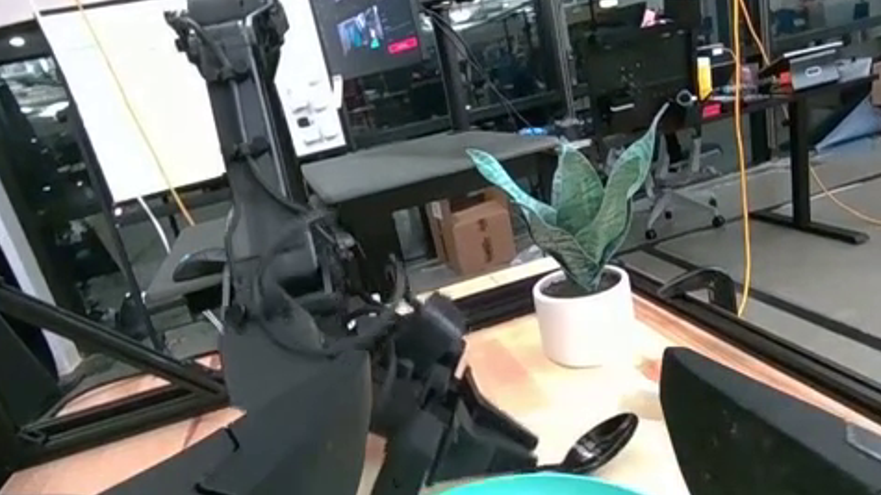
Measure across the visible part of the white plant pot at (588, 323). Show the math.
True size ≈ 9.5 cm
Opposite edges: (538, 323), (633, 313)
Apparent size = √((633 - 538)² + (323 - 313)²) = 96 px
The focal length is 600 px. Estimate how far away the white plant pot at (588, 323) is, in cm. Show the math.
Depth = focal length · true size / apparent size = 600 · 9.5 / 96 = 59.4 cm
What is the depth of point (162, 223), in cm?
291.3
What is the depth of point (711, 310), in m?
0.625
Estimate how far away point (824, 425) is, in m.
0.074
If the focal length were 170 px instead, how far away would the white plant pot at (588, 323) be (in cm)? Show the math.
Depth = focal length · true size / apparent size = 170 · 9.5 / 96 = 16.8 cm
